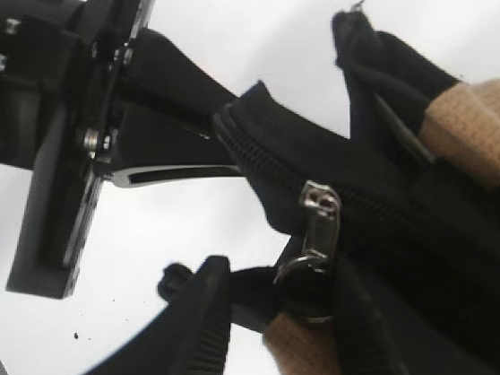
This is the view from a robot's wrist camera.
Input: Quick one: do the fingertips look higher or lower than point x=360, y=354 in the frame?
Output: higher
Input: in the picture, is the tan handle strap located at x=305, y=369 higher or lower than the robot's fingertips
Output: lower
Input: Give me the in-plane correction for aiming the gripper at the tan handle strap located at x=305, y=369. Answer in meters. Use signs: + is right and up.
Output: [0.005, -0.009]
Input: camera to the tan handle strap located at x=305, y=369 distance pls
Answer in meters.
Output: 0.108
